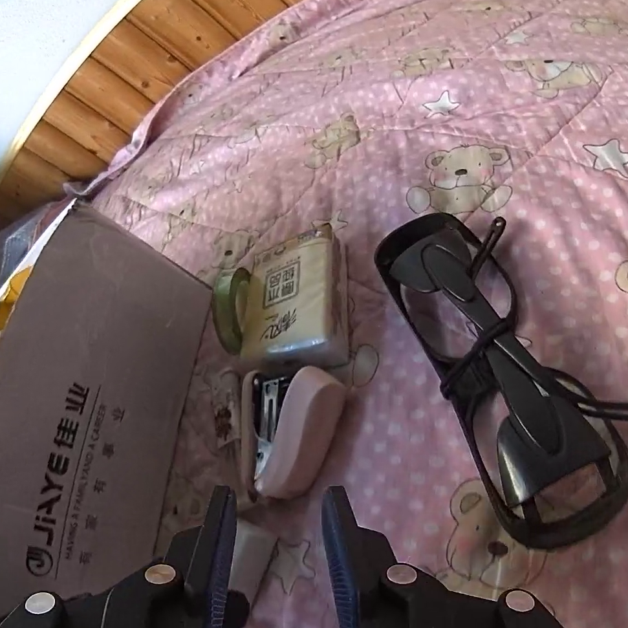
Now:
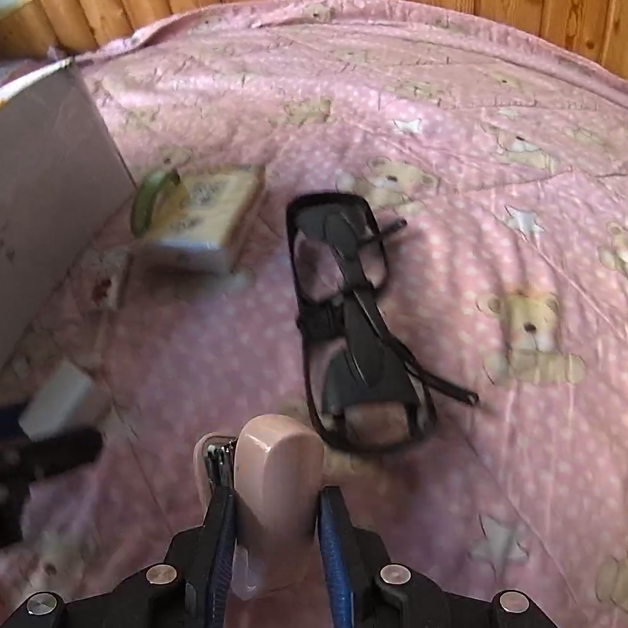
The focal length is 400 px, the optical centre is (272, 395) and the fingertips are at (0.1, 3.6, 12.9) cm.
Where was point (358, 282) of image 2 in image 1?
[491, 323]
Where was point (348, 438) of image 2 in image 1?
[544, 521]
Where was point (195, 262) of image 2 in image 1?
[307, 362]
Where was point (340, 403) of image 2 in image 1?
[527, 487]
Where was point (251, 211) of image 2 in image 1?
[340, 278]
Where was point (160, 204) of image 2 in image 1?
[242, 310]
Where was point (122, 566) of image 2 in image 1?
out of view
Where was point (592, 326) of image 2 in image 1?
out of view
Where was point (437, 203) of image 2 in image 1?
[520, 178]
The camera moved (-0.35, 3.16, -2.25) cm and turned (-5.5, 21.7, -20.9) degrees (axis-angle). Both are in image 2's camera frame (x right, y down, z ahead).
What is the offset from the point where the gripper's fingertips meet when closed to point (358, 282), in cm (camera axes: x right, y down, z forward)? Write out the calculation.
Match in image 1: (491, 323)
Lens distortion: too large to triangulate
Estimated depth ~ 16.2 cm
Right of the camera ~ 3.7 cm
Down from the camera ~ -4.8 cm
From the fingertips = (right, down, depth) - fingertips = (3.7, -4.8, 16.2) - (0.1, 3.6, 12.9) = (3.6, -8.4, 3.3) cm
If I closed now, would that point be between the fingertips? no
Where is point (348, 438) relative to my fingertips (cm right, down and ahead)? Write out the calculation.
Match in image 1: (544, 521)
Lens distortion: too large to triangulate
Estimated depth ~ 14.2 cm
Right of the camera = (x - centre x) * depth / focal length = (348 - 272) * 14.2 / 400 = 2.7 cm
Down from the camera = (y - centre y) * depth / focal length = (438 - 395) * 14.2 / 400 = 1.5 cm
From the fingertips = (right, down, depth) - fingertips = (2.7, 1.5, 14.2) - (0.1, 3.6, 12.9) = (2.6, -2.1, 1.3) cm
If I closed now, would that point be between the fingertips? no
